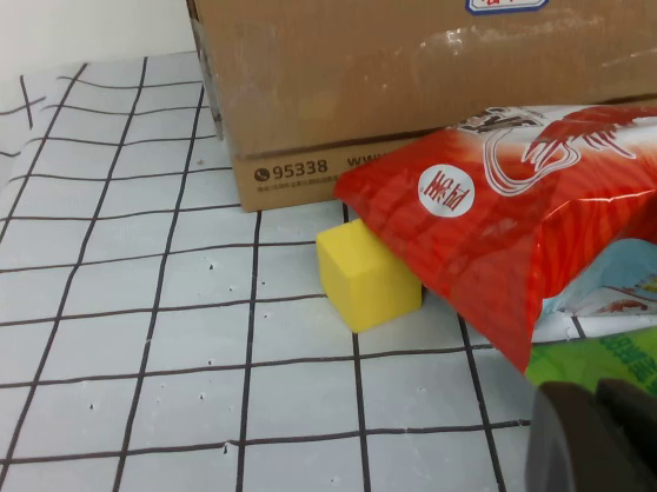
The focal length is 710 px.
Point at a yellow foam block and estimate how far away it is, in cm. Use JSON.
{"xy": [366, 274], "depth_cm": 29.9}
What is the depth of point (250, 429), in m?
0.288
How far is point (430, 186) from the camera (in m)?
0.285
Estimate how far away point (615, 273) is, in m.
0.262
